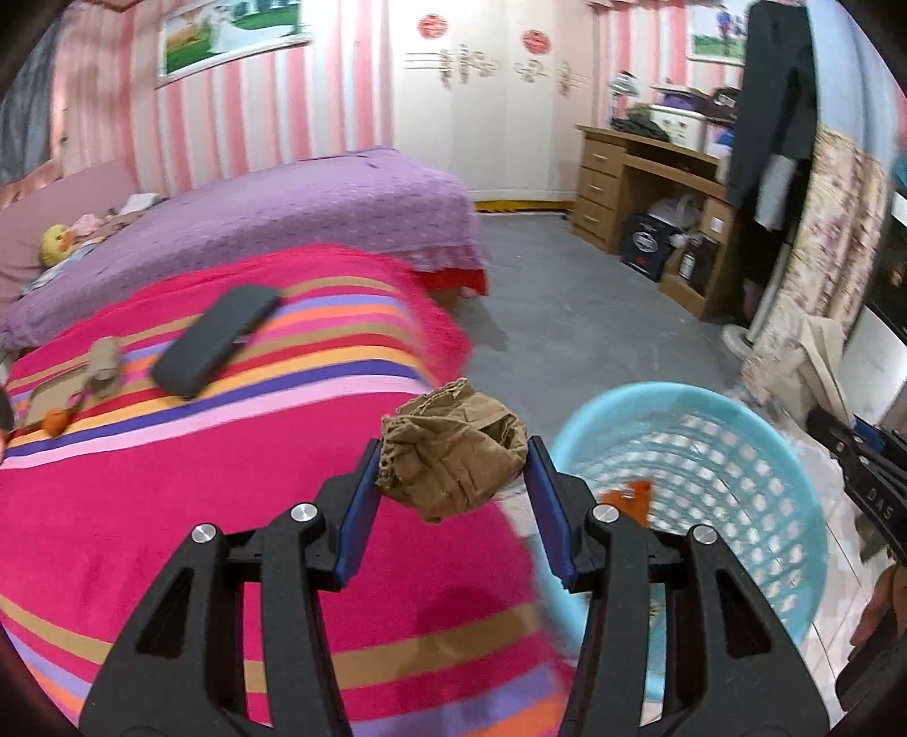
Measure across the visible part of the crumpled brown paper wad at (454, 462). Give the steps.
True size ≈ 4.0 cm
Edge pixels: (421, 396), (477, 508)
Apparent size = √((477 − 421)² + (508 − 396)²) = 125 px
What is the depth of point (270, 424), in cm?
21.0
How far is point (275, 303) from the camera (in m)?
0.311
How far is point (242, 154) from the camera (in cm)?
203.2
